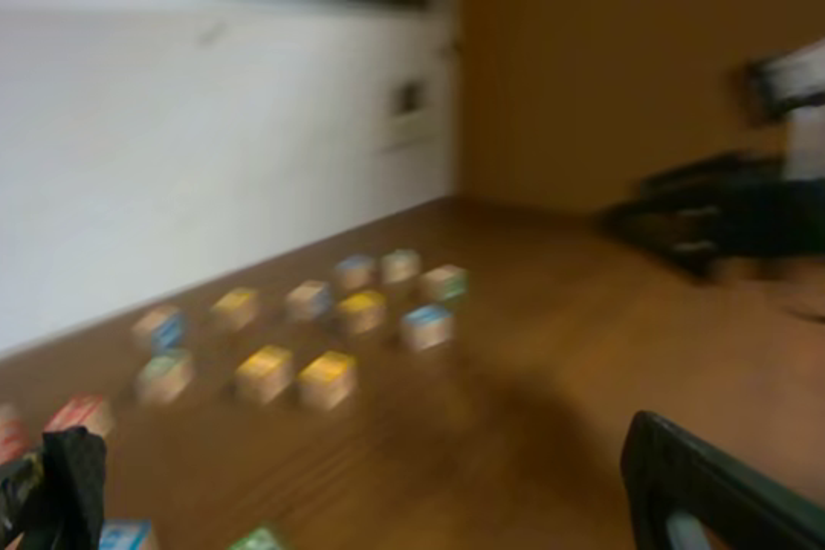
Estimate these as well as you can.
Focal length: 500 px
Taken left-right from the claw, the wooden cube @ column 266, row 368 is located 7.5cm to the left.
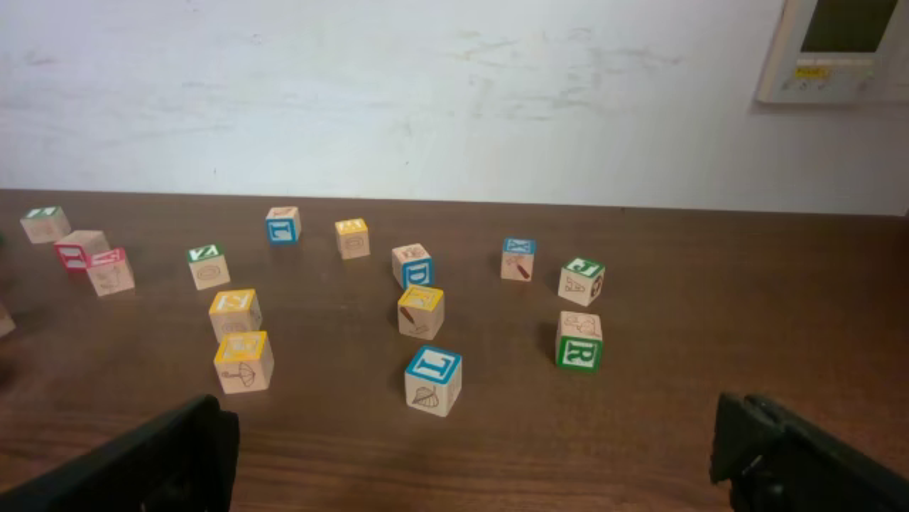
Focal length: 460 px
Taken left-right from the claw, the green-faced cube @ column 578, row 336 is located 9.3cm to the right.
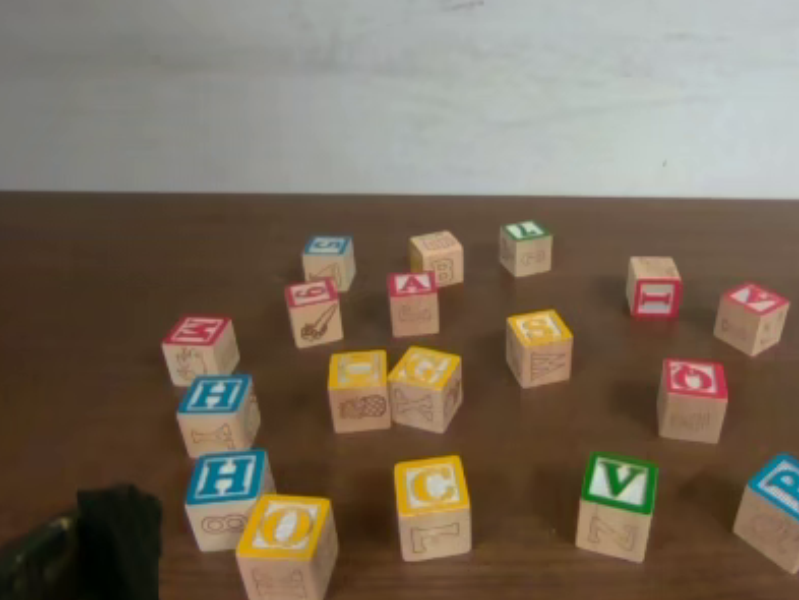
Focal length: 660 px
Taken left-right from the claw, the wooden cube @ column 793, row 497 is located 13.0cm to the right.
